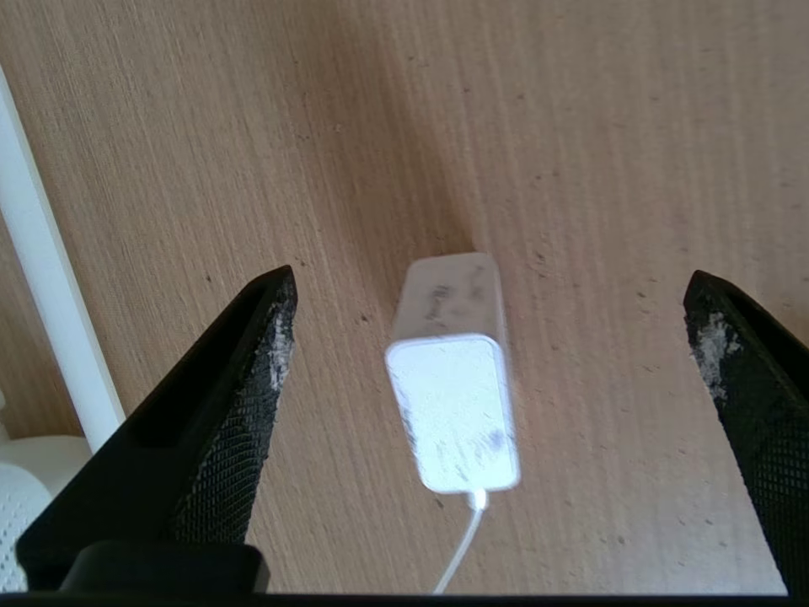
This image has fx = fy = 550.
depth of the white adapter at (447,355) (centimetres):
12.8
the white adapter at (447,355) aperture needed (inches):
1.1
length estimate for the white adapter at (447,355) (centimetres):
7.0
